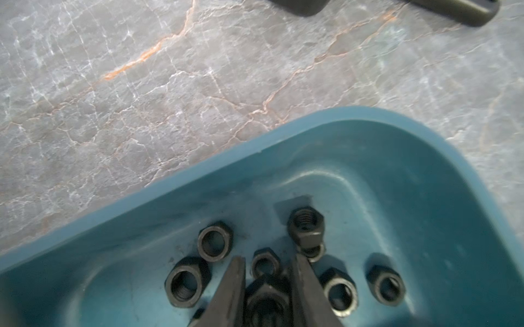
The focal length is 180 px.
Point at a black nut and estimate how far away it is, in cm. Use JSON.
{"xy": [384, 281], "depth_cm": 11.5}
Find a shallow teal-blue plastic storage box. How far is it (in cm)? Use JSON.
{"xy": [401, 196], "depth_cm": 9.9}
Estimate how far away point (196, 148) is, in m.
0.141
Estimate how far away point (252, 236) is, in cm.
12.7
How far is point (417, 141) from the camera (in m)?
0.071
